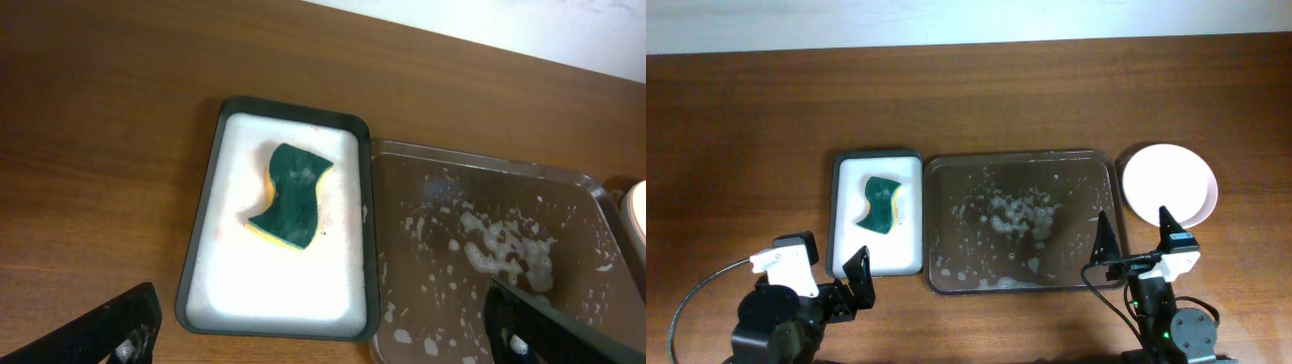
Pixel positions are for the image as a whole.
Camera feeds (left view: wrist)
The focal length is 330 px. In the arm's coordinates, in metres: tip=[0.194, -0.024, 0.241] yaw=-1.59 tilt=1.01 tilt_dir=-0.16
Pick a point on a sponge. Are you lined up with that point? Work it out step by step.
Sponge: at (291, 195)
Where the gripper would land if lowered vertically: (261, 352)
Offset right in the image: about 0.015 m
Offset up in the image: about 0.151 m
Image right, in the arm's axes = (cos(yaw), sin(yaw)) = (cos(-1.59), sin(-1.59)) = (-0.019, -1.000)
Image up, in the arm's axes = (-sin(yaw), cos(yaw)) = (1.000, -0.019)
Move = offset right * image right + offset up * image up = 0.015 * (-0.019, -1.000) + 0.151 * (1.000, -0.019) = (0.151, -0.018) m
Goal = tip + move = (0.194, -0.024) + (0.151, -0.018) = (0.345, -0.042) m
Length of the move = sqrt(0.151^2 + (-0.018)^2) = 0.152 m
Lined up (within 0.02 m)? 0.152 >= 0.02, so no
